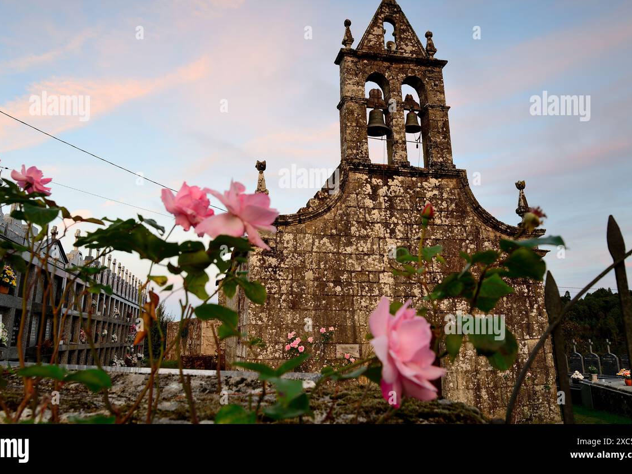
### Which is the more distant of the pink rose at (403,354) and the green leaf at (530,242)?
the green leaf

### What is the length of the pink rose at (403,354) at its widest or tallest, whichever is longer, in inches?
~3.5 inches

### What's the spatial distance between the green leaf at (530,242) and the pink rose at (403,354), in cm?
~17.5 centimeters

